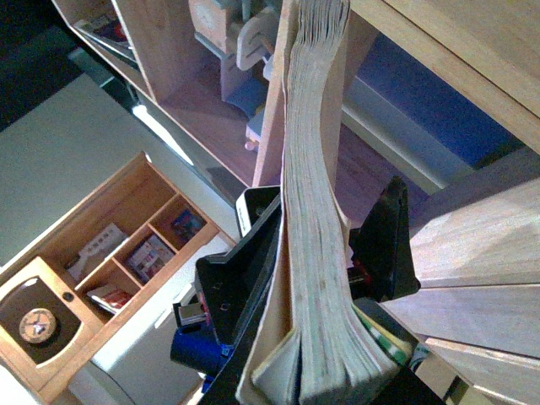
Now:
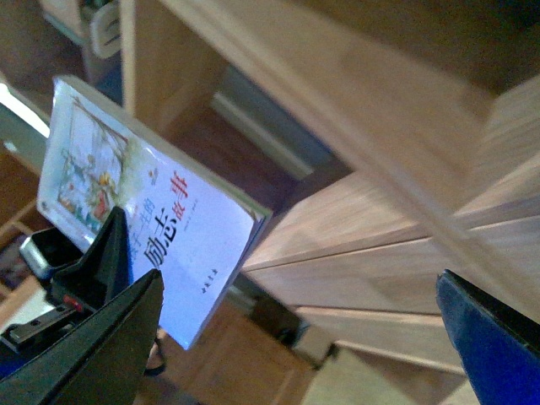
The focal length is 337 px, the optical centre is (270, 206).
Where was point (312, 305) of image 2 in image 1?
[447, 339]
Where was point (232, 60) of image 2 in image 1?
[412, 52]
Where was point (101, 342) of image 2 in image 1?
on the gripper
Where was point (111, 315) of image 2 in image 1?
on the gripper
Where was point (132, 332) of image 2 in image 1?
on the gripper
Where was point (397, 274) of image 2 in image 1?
out of view
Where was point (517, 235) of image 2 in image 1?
out of view
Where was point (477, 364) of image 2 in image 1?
on the gripper
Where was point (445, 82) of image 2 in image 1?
out of view
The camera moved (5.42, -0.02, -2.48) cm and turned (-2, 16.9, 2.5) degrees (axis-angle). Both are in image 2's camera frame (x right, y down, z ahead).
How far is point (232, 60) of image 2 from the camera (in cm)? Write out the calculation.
In image 1: (412, 52)
Lens distortion: small
Corrected for the turn = (412, 52) rotated by (2, -16.9, -2.5) degrees = (300, 46)
Parallax in x = 300 - 232 = 68 px
Pixels from centre = 300 - 270 = 30 px
Depth = (focal length * move right - pixels from centre * move ahead) / parallax = (337 * 5.42 - 30 * (-2.48)) / 68 = (1826.54 - (-74.4)) / 68 = 1900.94 / 68 = 28.0 cm
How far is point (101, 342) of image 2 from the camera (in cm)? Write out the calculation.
In image 1: it moves with the camera, so can't triangulate
Depth by eye: about 7.0 cm
